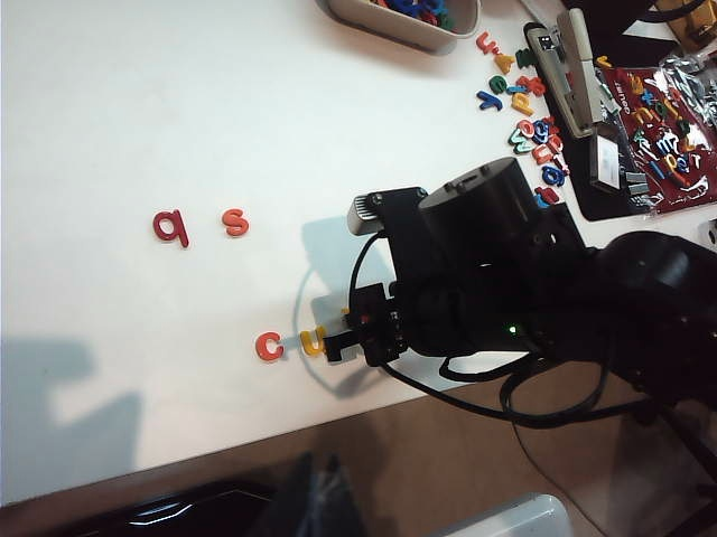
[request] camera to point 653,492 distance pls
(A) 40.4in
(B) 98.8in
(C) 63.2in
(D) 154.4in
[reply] C
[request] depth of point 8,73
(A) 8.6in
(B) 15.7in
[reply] B
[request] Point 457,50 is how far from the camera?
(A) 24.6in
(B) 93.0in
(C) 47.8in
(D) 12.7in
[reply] A
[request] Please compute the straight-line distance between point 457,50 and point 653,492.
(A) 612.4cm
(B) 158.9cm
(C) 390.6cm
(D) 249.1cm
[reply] B
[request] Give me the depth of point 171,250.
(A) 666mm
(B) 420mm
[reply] B
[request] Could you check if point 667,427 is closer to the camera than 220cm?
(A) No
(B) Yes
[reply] B
